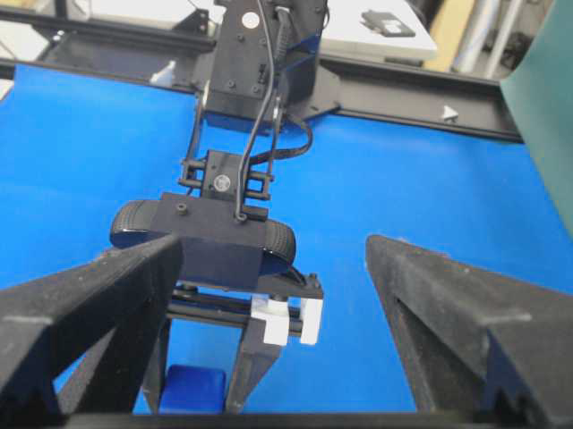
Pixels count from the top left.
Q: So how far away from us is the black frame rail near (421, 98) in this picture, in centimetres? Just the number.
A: 87.2
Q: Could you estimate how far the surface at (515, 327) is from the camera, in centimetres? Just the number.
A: 8.6
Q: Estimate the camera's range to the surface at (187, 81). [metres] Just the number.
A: 0.797
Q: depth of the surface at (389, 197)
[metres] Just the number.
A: 0.667
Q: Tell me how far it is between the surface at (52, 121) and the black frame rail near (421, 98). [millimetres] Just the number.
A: 519
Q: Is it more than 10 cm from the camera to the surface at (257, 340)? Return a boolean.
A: True
